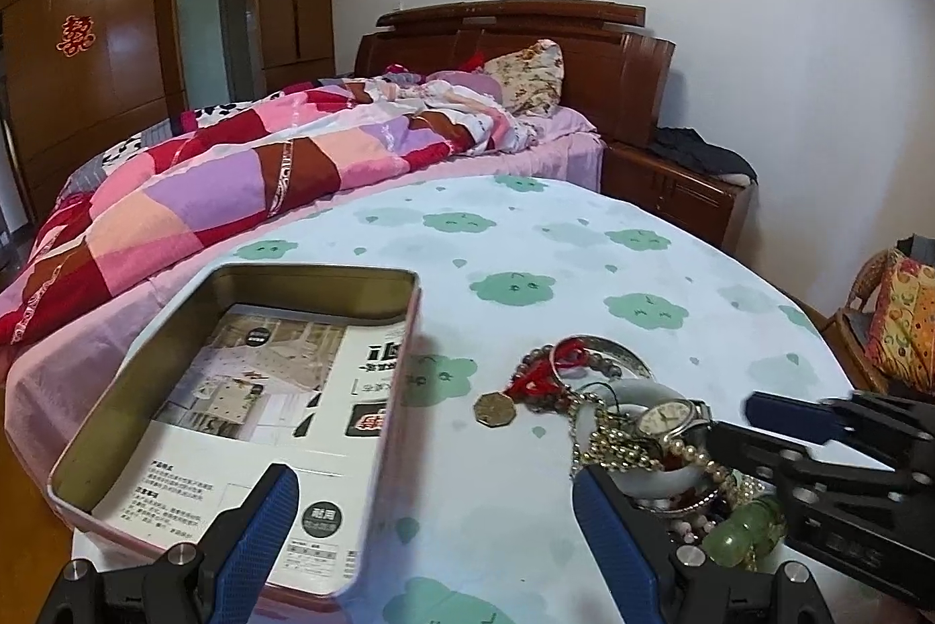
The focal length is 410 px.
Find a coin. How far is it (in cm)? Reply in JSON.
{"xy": [495, 408], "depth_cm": 22.7}
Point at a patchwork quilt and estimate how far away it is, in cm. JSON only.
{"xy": [268, 177], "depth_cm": 76.5}
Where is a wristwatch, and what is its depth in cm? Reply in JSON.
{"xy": [671, 415], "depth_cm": 18.1}
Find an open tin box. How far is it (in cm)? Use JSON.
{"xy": [241, 405], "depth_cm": 22.2}
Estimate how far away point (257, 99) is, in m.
2.518
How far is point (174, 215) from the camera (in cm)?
65.4
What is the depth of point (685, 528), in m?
0.153
